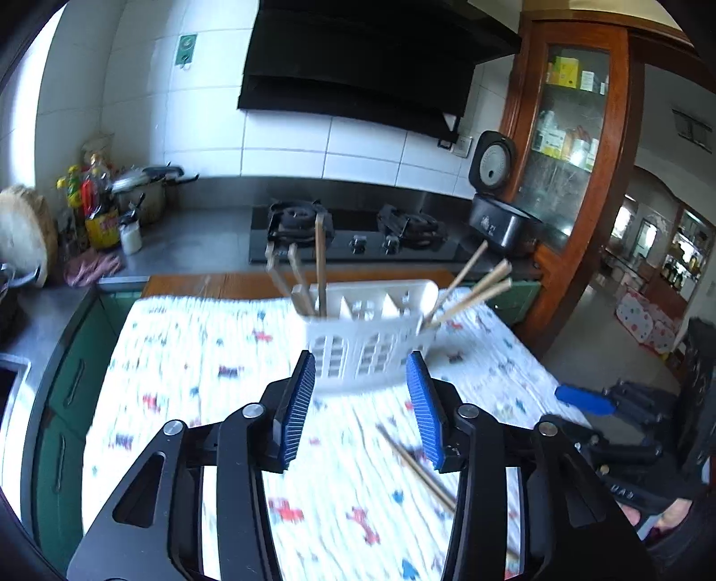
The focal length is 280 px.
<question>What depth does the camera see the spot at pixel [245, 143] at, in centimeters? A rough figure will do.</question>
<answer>The spot at pixel [245, 143] sits about 87 cm away.</answer>
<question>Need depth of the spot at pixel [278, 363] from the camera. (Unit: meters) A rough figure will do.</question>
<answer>It's about 0.39 m away.</answer>
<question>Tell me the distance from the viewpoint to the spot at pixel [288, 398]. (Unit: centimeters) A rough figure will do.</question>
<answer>Roughly 9 cm.</answer>
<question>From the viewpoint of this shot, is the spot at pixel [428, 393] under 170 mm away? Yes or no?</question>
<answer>Yes</answer>
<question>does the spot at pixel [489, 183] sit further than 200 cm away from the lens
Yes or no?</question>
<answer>No</answer>
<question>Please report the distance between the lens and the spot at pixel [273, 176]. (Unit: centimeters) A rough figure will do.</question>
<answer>It's roughly 96 cm from the lens.</answer>
